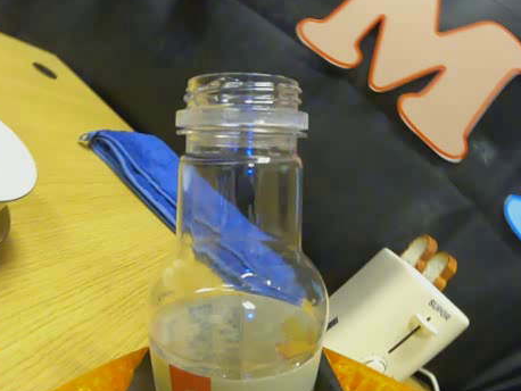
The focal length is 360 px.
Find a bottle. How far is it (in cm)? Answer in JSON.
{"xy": [241, 298], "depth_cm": 9.7}
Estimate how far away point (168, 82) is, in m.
0.64
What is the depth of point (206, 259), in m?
0.10
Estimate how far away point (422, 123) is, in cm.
54.5
